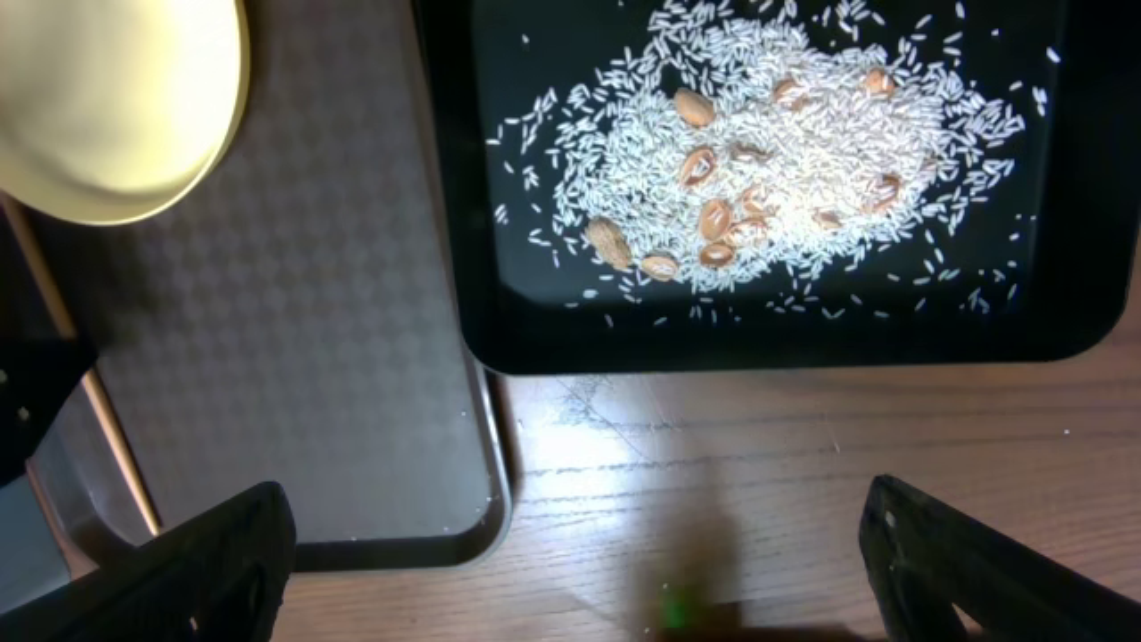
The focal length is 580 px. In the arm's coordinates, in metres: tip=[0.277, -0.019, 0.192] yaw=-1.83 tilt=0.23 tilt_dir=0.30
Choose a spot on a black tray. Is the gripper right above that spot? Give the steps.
Black tray: at (1072, 189)
Spot straight below the gripper: (617, 293)
Offset right in the picture ≈ 0.192 m
Offset up in the picture ≈ 0.053 m
Picture right, in the arm's axes = (cos(yaw), sin(yaw)) = (cos(-1.83), sin(-1.83)) = (-0.256, -0.967)
Picture up, in the arm's axes = (-sin(yaw), cos(yaw)) = (0.967, -0.256)
Move = offset right × picture right + offset up × picture up = 0.192 × (-0.256, -0.967) + 0.053 × (0.967, -0.256) = (0.002, -0.199) m
Target = tip + move = (0.277, -0.019) + (0.002, -0.199) = (0.279, -0.218) m
Distance to move = √(0.002² + (-0.199)²) = 0.199 m
Lined up (within 0.02 m)? 0.199 ≥ 0.02, so no
